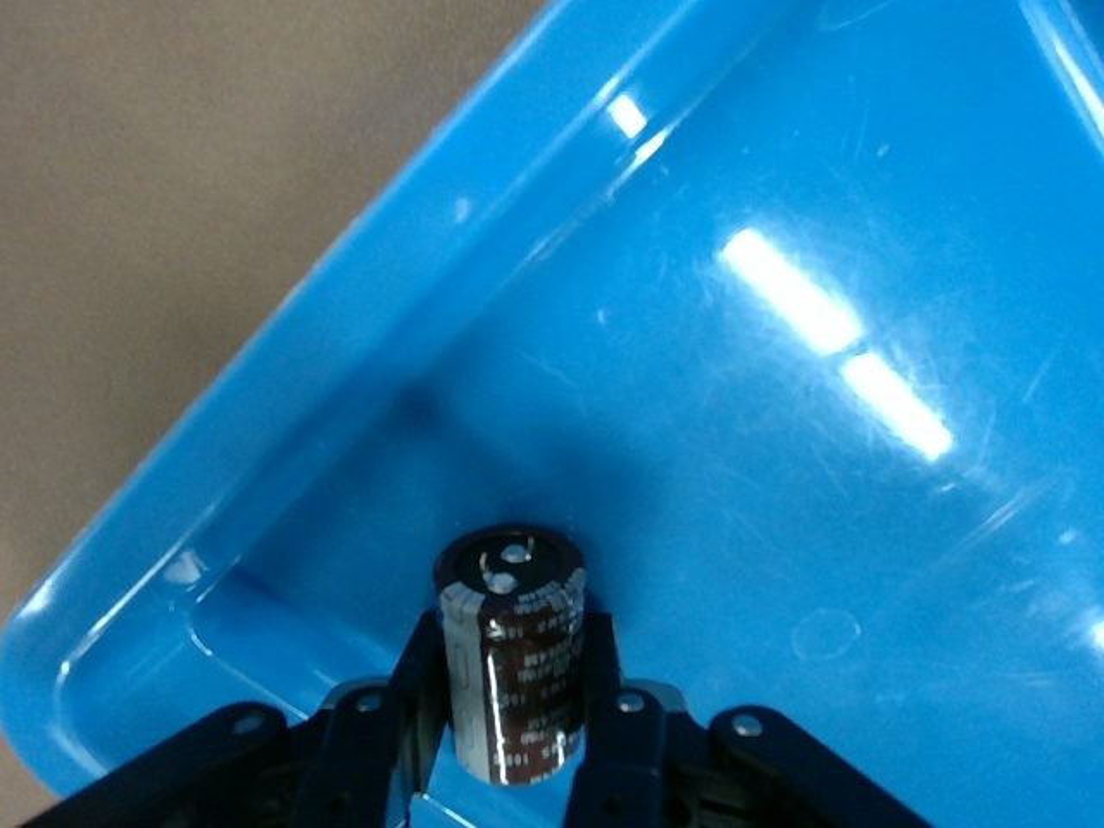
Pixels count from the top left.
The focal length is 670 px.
How much jaw opening does the capacitor require? Measure in cm. Just the number. -> 2.7
Work out how far the capacitor is from the camera's viewpoint. Measure in cm. Just the number. -> 13.1
Longest side of the capacitor — how long? Measure in cm. Just the number. -> 5.2
